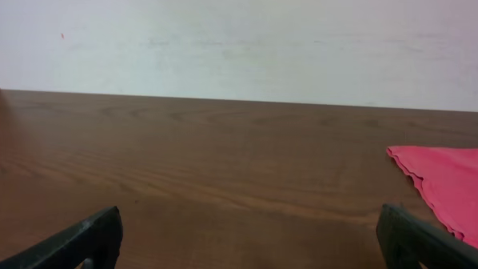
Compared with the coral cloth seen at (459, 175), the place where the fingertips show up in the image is lower.
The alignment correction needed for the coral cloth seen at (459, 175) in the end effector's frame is 29.9cm to the right and 13.8cm down.
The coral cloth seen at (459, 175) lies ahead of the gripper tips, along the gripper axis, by 23.7cm.
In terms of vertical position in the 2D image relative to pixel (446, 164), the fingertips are further down.
